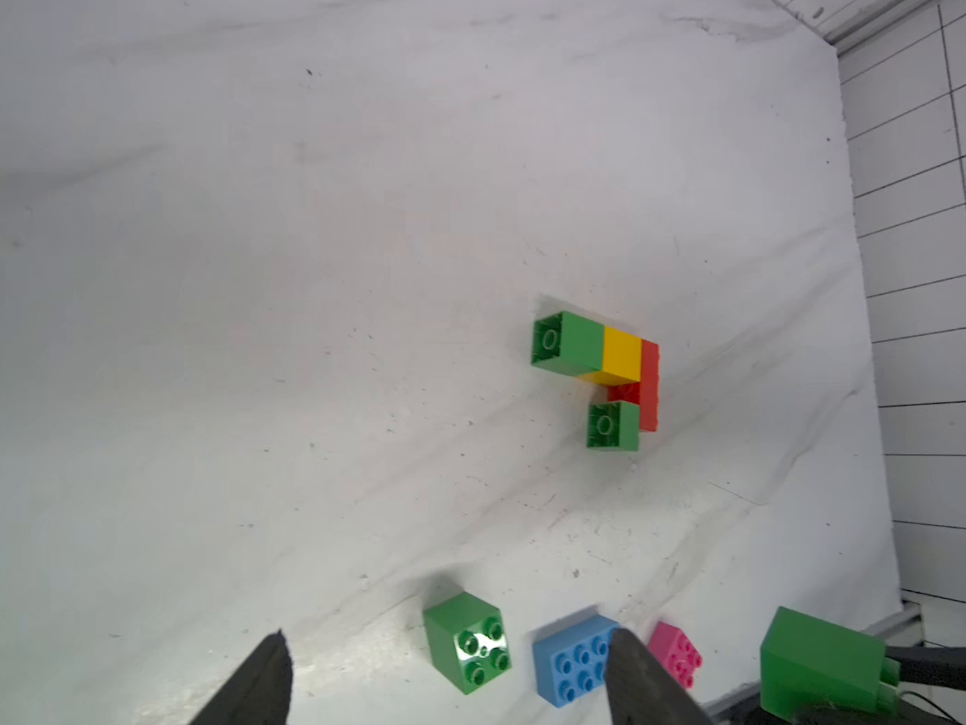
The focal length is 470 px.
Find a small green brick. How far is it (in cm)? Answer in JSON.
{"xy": [464, 625], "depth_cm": 25.4}
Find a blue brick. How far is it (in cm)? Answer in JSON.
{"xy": [575, 651], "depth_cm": 30.7}
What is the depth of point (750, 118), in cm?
51.2
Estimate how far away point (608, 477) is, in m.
0.363
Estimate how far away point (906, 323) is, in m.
0.582
